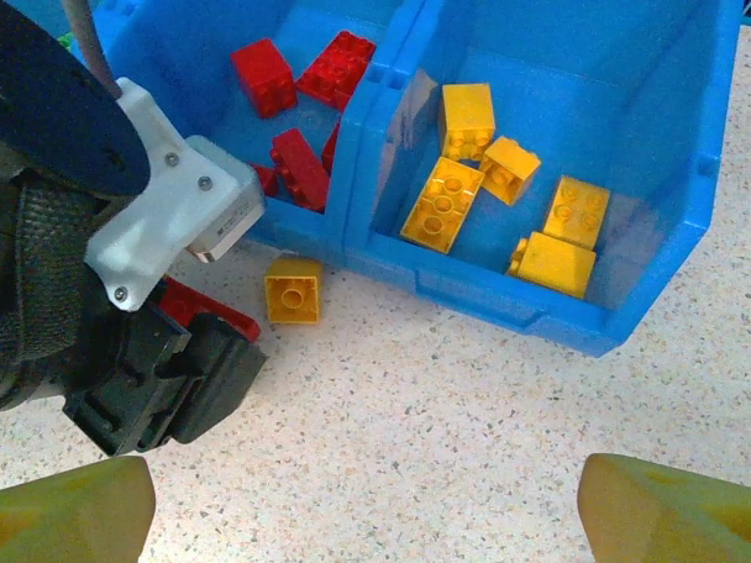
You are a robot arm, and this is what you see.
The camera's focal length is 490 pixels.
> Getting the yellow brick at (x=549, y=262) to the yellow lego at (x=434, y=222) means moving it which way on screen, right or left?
left
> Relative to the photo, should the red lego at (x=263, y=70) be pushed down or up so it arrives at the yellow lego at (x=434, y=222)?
down
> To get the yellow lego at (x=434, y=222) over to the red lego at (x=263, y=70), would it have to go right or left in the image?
left
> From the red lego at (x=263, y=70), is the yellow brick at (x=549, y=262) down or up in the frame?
down
